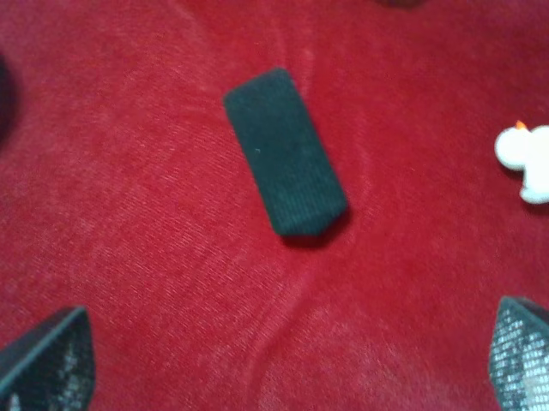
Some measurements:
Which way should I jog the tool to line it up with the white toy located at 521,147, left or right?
Right.

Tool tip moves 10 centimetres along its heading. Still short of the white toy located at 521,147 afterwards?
Yes.

